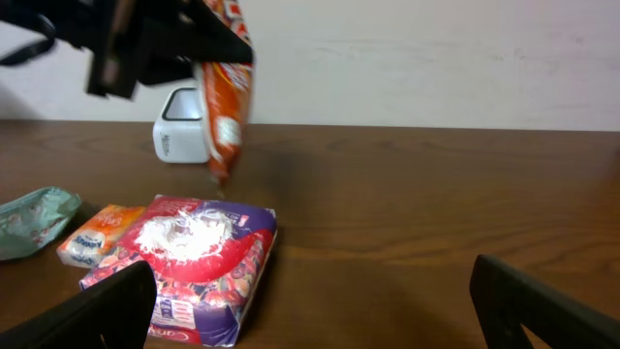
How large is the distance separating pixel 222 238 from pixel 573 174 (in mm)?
501

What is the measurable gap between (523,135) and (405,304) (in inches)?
18.28

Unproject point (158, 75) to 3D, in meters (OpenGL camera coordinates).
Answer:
(-0.096, 0.063, -0.201)

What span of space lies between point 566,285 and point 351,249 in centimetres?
20.0

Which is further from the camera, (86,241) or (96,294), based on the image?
(86,241)

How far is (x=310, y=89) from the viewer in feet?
1.878

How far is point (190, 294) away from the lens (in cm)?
21.9

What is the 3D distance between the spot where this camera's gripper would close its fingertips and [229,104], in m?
0.164

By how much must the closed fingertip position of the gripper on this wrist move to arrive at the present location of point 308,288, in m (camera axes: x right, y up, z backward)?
(0.002, -0.071, -0.195)

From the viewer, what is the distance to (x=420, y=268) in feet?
1.012

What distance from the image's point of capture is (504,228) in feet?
1.167

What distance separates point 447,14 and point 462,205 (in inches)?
12.14

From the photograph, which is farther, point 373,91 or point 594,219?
point 373,91

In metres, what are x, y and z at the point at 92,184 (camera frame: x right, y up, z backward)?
(-0.303, -0.016, -0.441)

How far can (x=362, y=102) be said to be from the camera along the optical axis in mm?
578

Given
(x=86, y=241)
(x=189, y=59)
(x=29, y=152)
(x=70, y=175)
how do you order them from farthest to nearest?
(x=29, y=152), (x=70, y=175), (x=86, y=241), (x=189, y=59)

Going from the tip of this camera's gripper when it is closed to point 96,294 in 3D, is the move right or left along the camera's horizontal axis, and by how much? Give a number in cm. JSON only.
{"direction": "left", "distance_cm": 5.0}

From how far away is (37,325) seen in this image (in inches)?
2.45

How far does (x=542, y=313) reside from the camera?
0.067m

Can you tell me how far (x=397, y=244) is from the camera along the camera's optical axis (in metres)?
0.336

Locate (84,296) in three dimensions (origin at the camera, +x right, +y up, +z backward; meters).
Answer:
(-0.052, -0.029, -0.073)

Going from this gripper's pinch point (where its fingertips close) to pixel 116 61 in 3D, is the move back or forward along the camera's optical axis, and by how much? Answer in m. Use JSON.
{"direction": "forward", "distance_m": 0.084}

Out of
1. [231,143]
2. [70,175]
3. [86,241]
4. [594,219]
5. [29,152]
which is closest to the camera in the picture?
[231,143]

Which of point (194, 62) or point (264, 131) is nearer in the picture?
point (194, 62)

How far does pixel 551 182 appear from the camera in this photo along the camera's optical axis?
434 millimetres

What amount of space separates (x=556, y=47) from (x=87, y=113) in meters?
0.864

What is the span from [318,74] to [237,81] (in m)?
0.354
